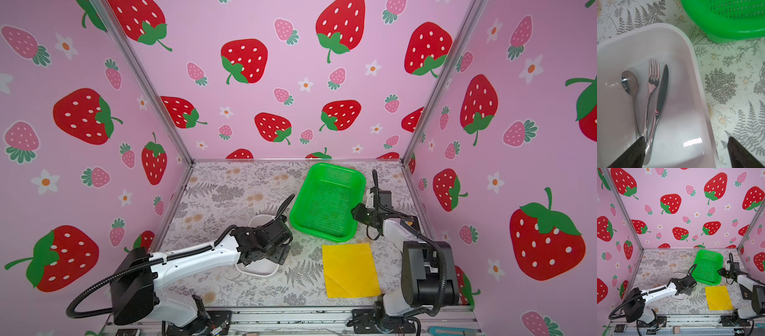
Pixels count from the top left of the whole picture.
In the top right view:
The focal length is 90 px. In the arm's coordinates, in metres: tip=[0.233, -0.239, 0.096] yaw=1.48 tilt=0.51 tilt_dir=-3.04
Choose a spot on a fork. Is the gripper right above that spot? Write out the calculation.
Fork: at (653, 75)
Going straight down, the gripper lands at: (690, 117)
Gap right in the image: about -0.073 m
Gap up in the image: about 0.077 m
Image right, in the arm's axes = (cos(yaw), sin(yaw)) = (cos(1.48), sin(1.48)) = (0.091, 0.996)
Image up, in the arm's axes = (-sin(yaw), cos(yaw)) = (-0.996, 0.091)
Move = gap right * image right + gap up * image up = -0.073 * (0.091, 0.996) + 0.077 * (-0.996, 0.091) = (-0.083, -0.066) m
Target = tip + move = (0.233, -0.239) + (-0.083, -0.066) = (0.150, -0.305) m
Length of the move = sqrt((-0.083)^2 + (-0.066)^2) = 0.106 m
Lined up (within 0.02 m)? 0.106 >= 0.02, so no
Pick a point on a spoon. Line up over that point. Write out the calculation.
Spoon: at (629, 85)
Going straight down, the gripper lands at: (690, 117)
Gap right in the image: about -0.121 m
Gap up in the image: about 0.059 m
Image right, in the arm's axes = (cos(yaw), sin(yaw)) = (cos(1.48), sin(1.48)) = (0.091, 0.996)
Image up, in the arm's axes = (-sin(yaw), cos(yaw)) = (-0.996, 0.091)
Move = gap right * image right + gap up * image up = -0.121 * (0.091, 0.996) + 0.059 * (-0.996, 0.091) = (-0.070, -0.115) m
Target = tip + move = (0.233, -0.239) + (-0.070, -0.115) = (0.163, -0.354) m
Length of the move = sqrt((-0.070)^2 + (-0.115)^2) = 0.135 m
Lined up to begin with (within 0.02 m)? 0.135 >= 0.02, so no
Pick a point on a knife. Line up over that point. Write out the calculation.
Knife: at (663, 90)
Going straight down, the gripper lands at: (690, 117)
Gap right in the image: about -0.053 m
Gap up in the image: about 0.050 m
Image right, in the arm's axes = (cos(yaw), sin(yaw)) = (cos(1.48), sin(1.48)) = (0.091, 0.996)
Image up, in the arm's axes = (-sin(yaw), cos(yaw)) = (-0.996, 0.091)
Move = gap right * image right + gap up * image up = -0.053 * (0.091, 0.996) + 0.050 * (-0.996, 0.091) = (-0.055, -0.048) m
Target = tip + move = (0.233, -0.239) + (-0.055, -0.048) = (0.178, -0.287) m
Length of the move = sqrt((-0.055)^2 + (-0.048)^2) = 0.073 m
Lined up to begin with (within 0.02 m)? 0.073 >= 0.02, so no
